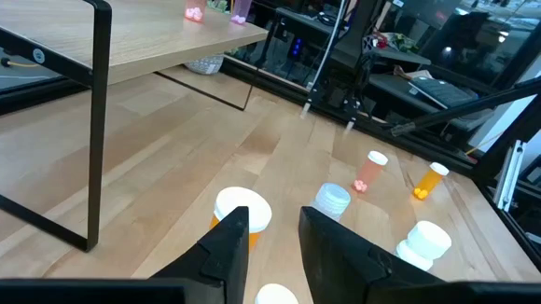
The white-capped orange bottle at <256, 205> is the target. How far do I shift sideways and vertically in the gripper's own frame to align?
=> 0.002 meters to the left, 0.054 meters down.
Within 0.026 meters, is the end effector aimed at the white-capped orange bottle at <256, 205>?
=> No.
